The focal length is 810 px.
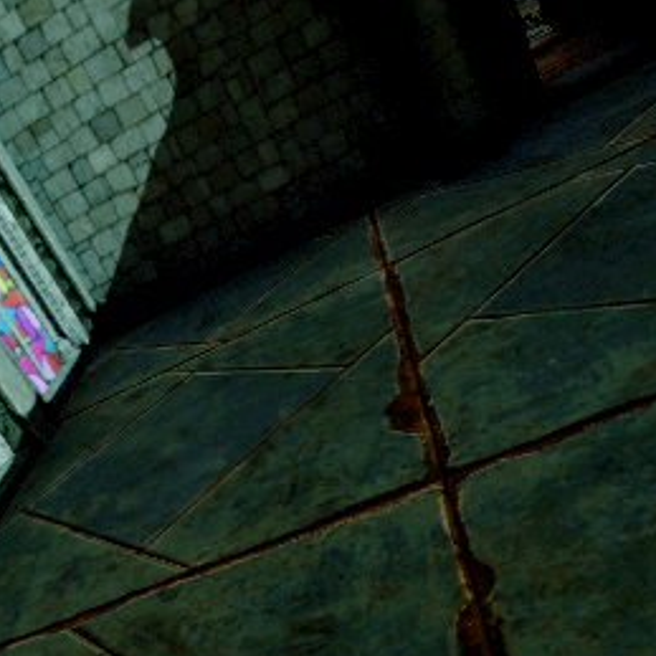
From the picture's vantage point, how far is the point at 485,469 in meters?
4.36

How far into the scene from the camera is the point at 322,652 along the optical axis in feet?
11.6

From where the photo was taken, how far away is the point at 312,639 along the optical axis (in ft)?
12.0

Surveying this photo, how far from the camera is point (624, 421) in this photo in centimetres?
425

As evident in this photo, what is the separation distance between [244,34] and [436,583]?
318 inches

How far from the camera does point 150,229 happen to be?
10.8 meters

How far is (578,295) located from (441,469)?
187 cm

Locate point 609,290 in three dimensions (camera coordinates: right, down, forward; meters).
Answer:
(1.76, -0.19, 5.65)

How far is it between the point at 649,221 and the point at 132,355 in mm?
5806

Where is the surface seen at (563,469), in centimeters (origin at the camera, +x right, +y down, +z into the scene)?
(113, 72, 408)

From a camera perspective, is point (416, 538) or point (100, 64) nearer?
point (416, 538)

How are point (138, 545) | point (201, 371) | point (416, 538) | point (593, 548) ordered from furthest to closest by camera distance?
point (201, 371), point (138, 545), point (416, 538), point (593, 548)

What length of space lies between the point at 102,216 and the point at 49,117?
1323 millimetres

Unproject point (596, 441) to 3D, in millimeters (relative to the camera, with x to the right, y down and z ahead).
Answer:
(1302, 593, 4187)

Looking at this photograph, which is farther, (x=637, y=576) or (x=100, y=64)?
(x=100, y=64)

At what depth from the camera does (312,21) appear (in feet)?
33.4

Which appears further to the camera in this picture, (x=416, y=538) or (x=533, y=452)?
(x=533, y=452)

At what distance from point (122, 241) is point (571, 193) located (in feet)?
18.9

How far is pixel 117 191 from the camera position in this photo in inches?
421

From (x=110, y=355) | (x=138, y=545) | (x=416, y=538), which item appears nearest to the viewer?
(x=416, y=538)

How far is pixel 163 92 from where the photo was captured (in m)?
10.4

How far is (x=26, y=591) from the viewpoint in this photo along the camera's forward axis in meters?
5.36

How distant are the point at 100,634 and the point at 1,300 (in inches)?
263
